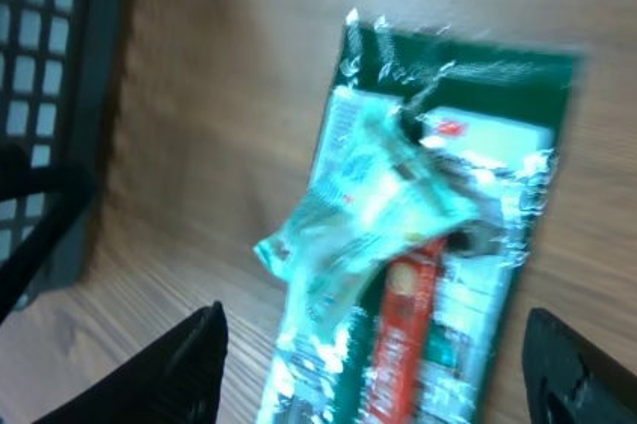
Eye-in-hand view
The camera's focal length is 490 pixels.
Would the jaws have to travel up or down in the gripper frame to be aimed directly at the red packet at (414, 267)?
Down.

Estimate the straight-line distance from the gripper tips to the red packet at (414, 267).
~16.5 centimetres.

